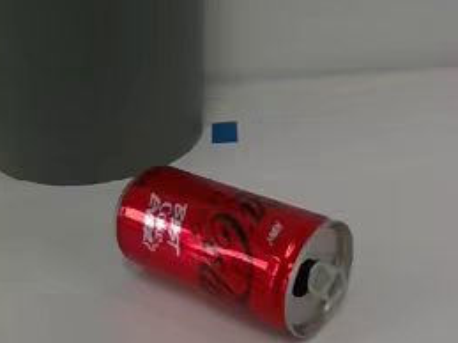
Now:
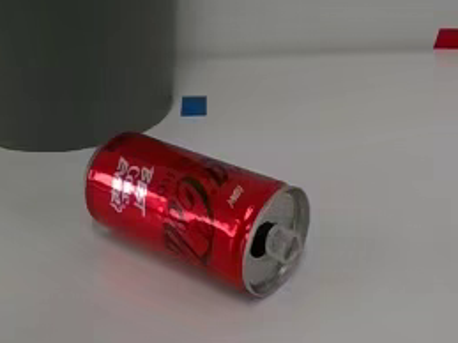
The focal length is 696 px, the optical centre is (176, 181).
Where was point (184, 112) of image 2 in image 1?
[215, 139]
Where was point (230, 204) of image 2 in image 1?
[269, 241]
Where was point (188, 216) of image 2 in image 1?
[225, 254]
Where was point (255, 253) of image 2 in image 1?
[297, 292]
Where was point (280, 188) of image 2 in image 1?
[322, 223]
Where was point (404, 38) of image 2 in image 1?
[439, 53]
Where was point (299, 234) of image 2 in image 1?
[343, 270]
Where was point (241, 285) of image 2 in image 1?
[283, 326]
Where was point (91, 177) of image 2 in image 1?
[122, 214]
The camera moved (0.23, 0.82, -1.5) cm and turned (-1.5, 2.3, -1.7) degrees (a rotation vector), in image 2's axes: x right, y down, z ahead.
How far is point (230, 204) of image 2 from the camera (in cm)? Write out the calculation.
In image 1: (269, 241)
Lens distortion: small
Corrected for the turn = (269, 241) rotated by (1.5, -2.3, 1.7) degrees = (239, 225)
Shift in y = 225 − 204 = 21 px
Pixels from centre = 225 − 181 = 44 px
Depth = (focal length × move down − pixels from centre × move ahead) / shift = (696 × 0.82 − 44 × (-1.5)) / 21 = (570.72 − (-66)) / 21 = 636.72 / 21 = 30.3 cm
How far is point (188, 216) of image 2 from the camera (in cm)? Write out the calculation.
In image 1: (225, 254)
Lens distortion: small
Corrected for the turn = (225, 254) rotated by (1.5, -2.3, 1.7) degrees = (195, 237)
Shift in y = 237 − 216 = 21 px
Pixels from centre = 237 − 181 = 56 px
Depth = (focal length × move down − pixels from centre × move ahead) / shift = (696 × 0.82 − 56 × (-1.5)) / 21 = (570.72 − (-84)) / 21 = 654.72 / 21 = 31.2 cm
